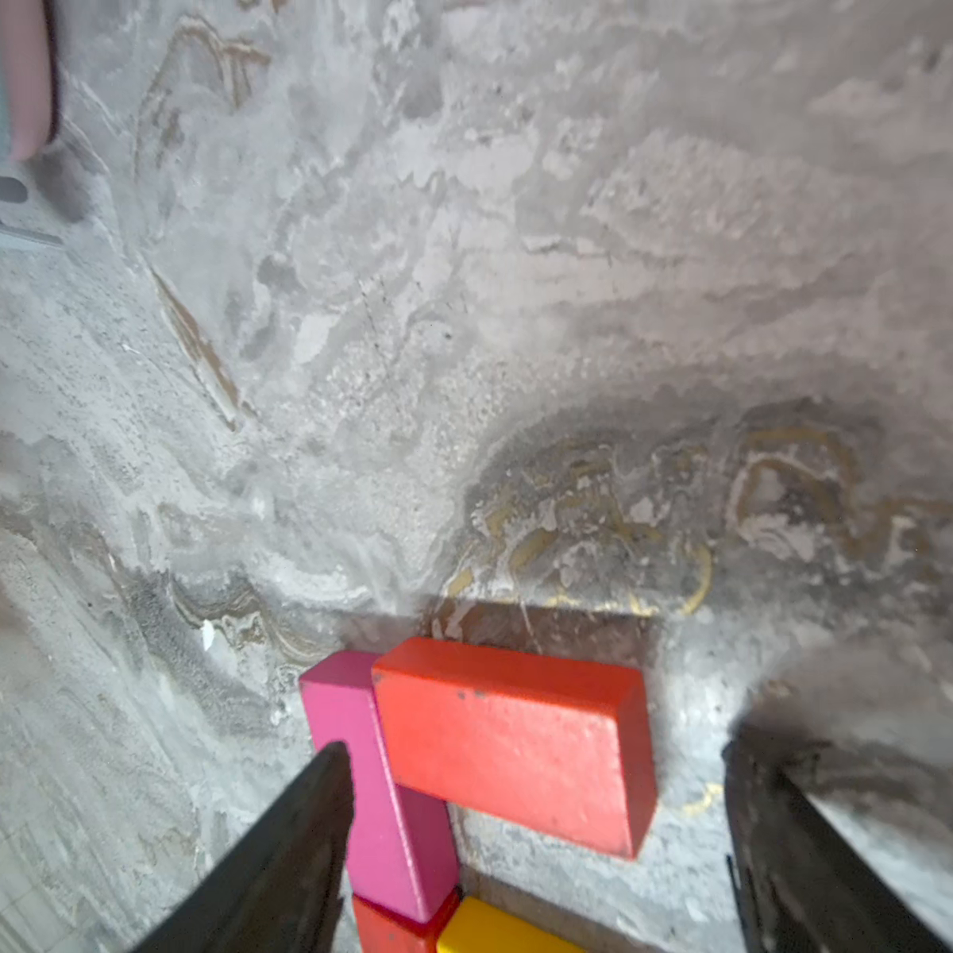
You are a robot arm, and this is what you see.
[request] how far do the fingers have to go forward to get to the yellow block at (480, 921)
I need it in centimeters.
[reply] 1.3 cm
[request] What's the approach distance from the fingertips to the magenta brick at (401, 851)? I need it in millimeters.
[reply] 17 mm
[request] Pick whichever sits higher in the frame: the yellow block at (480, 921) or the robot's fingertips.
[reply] the robot's fingertips
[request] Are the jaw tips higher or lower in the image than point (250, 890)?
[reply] higher
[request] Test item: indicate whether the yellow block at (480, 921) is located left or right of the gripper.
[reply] left
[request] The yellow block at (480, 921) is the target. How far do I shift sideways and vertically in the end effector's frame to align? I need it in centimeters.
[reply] 1.7 cm left / 7.3 cm down
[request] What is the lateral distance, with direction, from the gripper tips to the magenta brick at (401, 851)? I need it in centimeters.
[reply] 3.6 cm left
